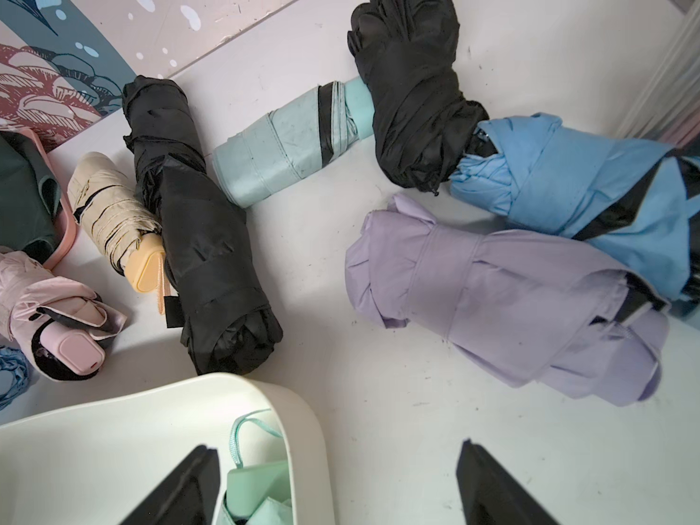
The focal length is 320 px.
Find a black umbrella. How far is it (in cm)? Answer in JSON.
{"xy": [231, 328], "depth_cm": 22.3}
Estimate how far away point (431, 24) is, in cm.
23.7
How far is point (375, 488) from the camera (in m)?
0.214
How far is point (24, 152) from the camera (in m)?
0.462
